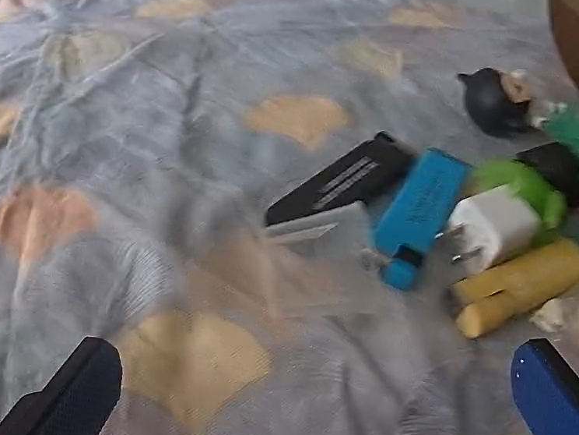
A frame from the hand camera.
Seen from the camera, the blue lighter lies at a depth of 0.20 m.
